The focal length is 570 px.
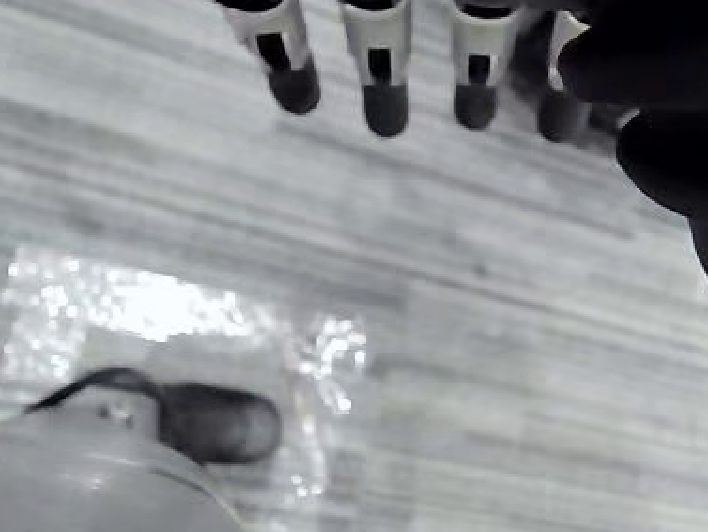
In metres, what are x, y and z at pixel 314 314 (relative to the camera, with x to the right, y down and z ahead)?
(-0.038, 0.050, 0.605)

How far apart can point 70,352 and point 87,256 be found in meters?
0.088

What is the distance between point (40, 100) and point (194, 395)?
0.316m

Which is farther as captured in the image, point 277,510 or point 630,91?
point 277,510

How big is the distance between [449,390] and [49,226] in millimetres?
423

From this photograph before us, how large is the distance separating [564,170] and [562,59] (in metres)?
0.629

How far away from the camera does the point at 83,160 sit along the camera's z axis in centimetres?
58.5

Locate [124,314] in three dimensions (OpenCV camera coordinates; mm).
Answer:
(-211, 44, 583)

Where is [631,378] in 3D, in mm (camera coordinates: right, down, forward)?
(332, 136, 649)

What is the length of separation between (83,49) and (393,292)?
0.389 metres

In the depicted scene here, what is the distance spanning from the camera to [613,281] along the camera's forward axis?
65.1cm

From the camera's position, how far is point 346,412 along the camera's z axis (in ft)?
1.988

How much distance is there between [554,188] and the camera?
0.646 m

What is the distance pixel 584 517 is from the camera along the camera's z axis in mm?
634

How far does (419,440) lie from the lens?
0.615m

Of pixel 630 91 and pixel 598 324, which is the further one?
pixel 598 324

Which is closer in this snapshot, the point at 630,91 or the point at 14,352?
the point at 630,91

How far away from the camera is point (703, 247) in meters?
0.068

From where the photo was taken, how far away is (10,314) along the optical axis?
1.877ft

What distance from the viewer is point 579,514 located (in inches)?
24.91

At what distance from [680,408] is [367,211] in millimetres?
450
